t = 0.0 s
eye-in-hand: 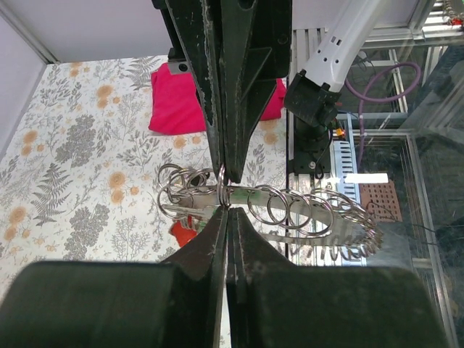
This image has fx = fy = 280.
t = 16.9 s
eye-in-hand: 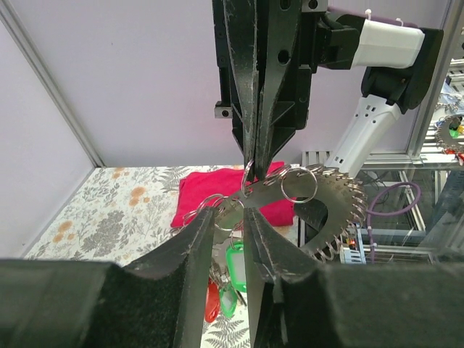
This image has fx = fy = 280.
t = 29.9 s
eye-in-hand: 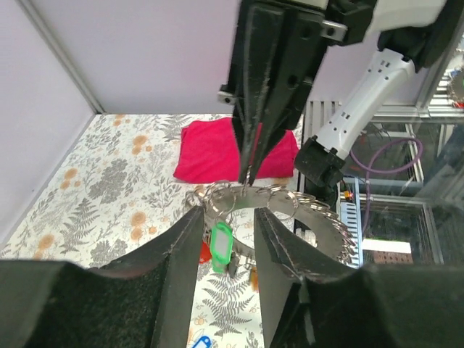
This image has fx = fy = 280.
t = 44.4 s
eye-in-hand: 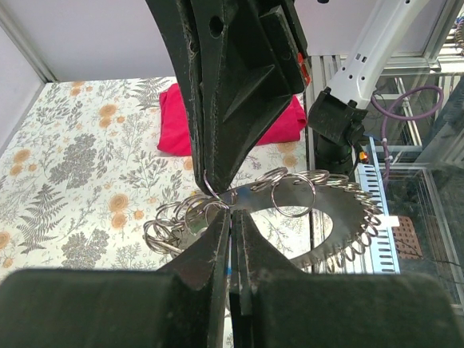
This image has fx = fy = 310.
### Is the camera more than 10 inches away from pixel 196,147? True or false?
False

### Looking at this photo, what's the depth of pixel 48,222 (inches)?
About 24.0 inches

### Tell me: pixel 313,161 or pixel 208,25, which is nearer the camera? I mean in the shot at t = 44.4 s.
Pixel 208,25

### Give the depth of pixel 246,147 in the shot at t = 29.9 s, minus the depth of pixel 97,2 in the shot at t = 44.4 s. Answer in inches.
-20.2 inches

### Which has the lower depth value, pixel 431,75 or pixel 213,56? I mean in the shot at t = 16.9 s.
Pixel 431,75

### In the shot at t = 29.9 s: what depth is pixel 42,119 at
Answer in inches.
About 32.1 inches

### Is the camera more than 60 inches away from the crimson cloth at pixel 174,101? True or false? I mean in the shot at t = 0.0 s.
False

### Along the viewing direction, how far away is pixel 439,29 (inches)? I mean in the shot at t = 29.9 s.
About 16.4 inches

